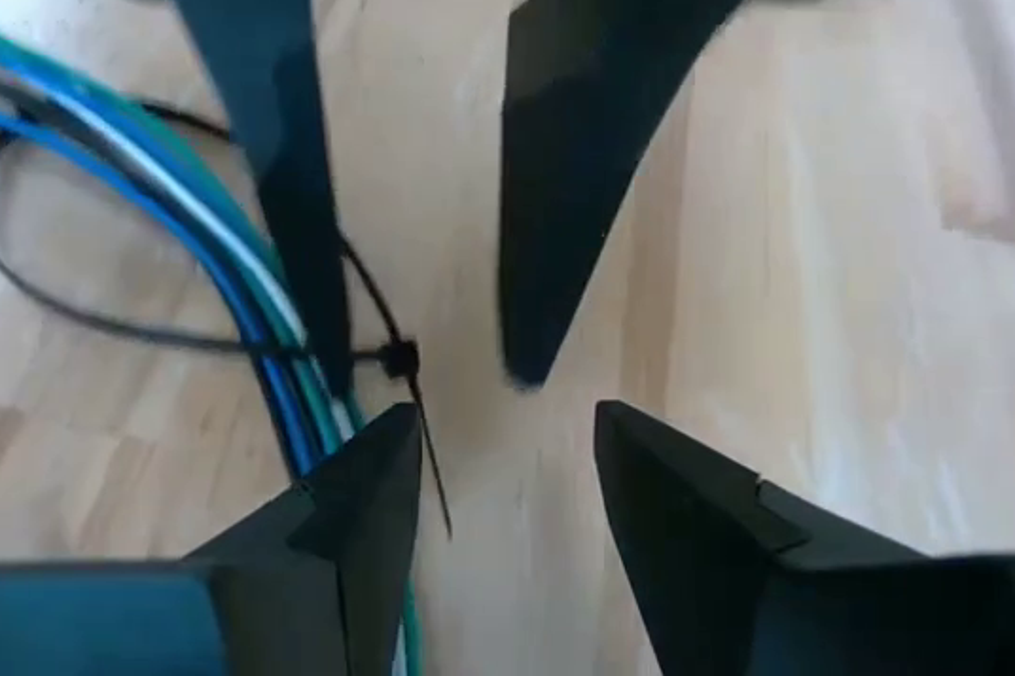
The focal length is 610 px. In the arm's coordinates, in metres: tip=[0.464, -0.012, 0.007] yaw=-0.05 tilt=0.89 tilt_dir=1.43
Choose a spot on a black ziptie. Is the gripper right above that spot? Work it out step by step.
Black ziptie: at (400, 358)
Going straight down, the gripper lands at: (493, 464)
Gap right in the picture: about -0.019 m
Gap up in the picture: about 0.022 m
Picture right, in the arm's axes = (cos(yaw), sin(yaw)) = (cos(-0.05), sin(-0.05)) = (0.999, -0.050)
Picture up, in the arm's axes = (-sin(yaw), cos(yaw)) = (0.050, 0.999)
Move = gap right * picture right + gap up * picture up = -0.019 * (0.999, -0.050) + 0.022 * (0.050, 0.999) = (-0.018, 0.023) m
New position = tip + move = (0.464, -0.012) + (-0.018, 0.023) = (0.446, 0.011) m
Length of the move = sqrt((-0.018)^2 + 0.023^2) = 0.029 m
Lined up (within 0.02 m)? 0.029 >= 0.02, so no
